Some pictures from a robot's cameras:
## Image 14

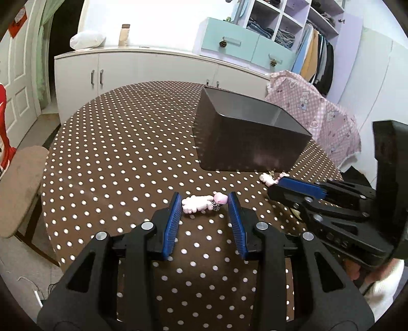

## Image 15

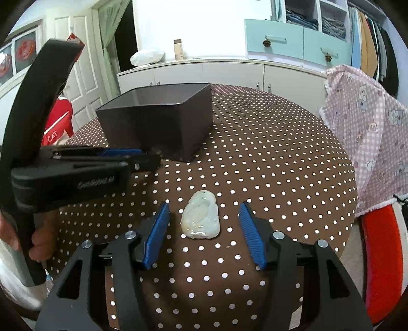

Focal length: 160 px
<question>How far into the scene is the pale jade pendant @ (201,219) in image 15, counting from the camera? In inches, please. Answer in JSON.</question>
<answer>{"value_in": 4.4}</answer>
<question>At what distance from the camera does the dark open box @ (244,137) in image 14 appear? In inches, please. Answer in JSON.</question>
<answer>{"value_in": 6.1}</answer>
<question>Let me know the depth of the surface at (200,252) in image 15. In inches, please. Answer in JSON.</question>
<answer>{"value_in": 4.0}</answer>
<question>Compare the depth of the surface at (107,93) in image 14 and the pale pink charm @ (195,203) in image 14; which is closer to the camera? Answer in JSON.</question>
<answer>{"value": "pale pink charm @ (195,203) in image 14"}</answer>
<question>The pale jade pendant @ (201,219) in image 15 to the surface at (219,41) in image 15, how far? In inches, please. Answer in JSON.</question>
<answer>{"value_in": 57.0}</answer>
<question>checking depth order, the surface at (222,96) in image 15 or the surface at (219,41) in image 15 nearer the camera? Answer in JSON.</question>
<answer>{"value": "surface at (222,96) in image 15"}</answer>
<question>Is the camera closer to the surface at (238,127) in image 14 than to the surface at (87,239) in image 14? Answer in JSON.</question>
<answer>{"value": false}</answer>
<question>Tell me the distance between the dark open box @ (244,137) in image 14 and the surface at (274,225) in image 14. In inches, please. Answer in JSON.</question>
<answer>{"value_in": 3.8}</answer>
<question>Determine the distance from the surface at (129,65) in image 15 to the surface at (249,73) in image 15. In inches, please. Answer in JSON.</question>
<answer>{"value_in": 78.4}</answer>
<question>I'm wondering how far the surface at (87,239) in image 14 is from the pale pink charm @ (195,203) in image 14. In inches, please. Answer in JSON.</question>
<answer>{"value_in": 3.7}</answer>
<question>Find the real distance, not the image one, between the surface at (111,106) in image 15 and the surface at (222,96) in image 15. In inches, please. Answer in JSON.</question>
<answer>{"value_in": 9.8}</answer>
